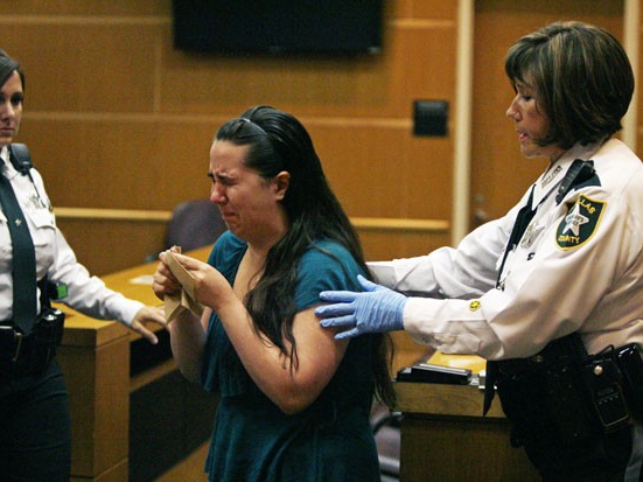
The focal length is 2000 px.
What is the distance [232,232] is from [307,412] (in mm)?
434

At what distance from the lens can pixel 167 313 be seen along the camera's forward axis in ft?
12.9

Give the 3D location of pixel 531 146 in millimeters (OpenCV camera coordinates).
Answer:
(426, -192, 4055)

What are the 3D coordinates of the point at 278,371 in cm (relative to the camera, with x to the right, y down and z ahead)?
(-8, 24, 365)

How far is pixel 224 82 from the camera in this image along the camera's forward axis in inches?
525

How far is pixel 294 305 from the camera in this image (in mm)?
3787

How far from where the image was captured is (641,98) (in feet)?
41.0

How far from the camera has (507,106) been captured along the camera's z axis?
1302 centimetres

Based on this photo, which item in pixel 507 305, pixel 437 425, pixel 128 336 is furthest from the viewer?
pixel 128 336

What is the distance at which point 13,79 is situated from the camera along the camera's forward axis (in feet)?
18.0

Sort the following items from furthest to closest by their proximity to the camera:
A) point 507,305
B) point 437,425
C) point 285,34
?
point 285,34
point 437,425
point 507,305

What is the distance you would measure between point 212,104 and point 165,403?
5.25 metres

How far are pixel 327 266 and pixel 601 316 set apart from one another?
21.1 inches

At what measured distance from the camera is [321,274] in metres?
3.84

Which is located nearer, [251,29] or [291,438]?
[291,438]

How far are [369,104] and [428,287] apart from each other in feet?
27.2

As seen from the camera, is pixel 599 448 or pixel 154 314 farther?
pixel 154 314

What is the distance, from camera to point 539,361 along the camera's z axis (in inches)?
151

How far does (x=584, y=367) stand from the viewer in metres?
3.74

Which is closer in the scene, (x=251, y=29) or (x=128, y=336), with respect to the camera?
(x=128, y=336)

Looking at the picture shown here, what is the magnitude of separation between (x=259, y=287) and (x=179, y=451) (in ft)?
16.3

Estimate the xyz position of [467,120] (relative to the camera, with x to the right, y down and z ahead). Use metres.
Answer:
(0.93, -0.77, 12.77)

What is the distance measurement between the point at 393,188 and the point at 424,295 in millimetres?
8279
